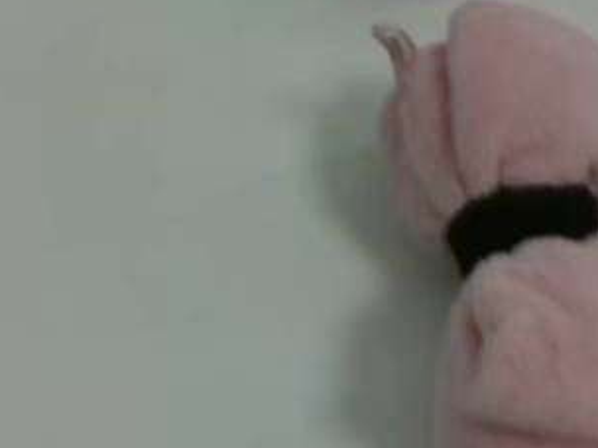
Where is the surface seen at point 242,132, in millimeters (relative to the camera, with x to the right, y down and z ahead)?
(-25, -41, 538)

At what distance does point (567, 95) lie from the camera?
42.1 cm

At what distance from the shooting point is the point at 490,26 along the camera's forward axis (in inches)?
16.81

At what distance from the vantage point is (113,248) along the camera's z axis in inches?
20.41

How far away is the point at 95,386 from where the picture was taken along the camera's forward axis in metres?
0.486

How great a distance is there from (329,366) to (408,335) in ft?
0.110

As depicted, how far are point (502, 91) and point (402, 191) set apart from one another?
0.057 metres

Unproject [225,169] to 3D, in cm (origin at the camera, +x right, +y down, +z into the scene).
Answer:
(-3.3, -2.4, 53.0)

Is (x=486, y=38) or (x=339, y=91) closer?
(x=486, y=38)

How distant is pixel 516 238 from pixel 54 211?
22.1 centimetres

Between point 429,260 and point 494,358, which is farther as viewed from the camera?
point 429,260

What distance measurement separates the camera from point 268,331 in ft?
1.593

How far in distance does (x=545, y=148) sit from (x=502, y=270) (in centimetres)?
5.0

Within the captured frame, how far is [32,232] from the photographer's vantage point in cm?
53.0

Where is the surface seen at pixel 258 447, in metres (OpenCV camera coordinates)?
(-0.016, 0.086, 0.461)

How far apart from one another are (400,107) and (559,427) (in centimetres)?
13.5

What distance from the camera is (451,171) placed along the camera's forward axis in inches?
16.85

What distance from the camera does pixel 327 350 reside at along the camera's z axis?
0.477 meters

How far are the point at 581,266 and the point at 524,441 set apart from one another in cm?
6.0

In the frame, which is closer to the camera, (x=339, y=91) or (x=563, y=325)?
(x=563, y=325)

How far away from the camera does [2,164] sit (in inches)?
21.72
